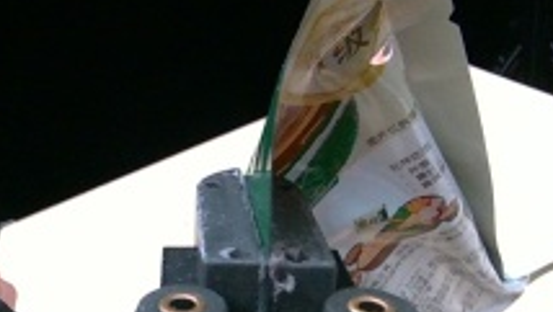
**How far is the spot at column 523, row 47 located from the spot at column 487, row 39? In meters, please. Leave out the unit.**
0.087

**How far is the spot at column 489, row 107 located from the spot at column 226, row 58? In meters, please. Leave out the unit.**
0.724

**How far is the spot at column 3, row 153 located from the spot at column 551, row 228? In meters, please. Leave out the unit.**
0.988

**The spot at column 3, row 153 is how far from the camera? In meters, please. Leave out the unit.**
1.065

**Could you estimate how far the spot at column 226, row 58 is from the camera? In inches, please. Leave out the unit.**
46.5

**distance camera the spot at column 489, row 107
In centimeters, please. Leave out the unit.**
54.0

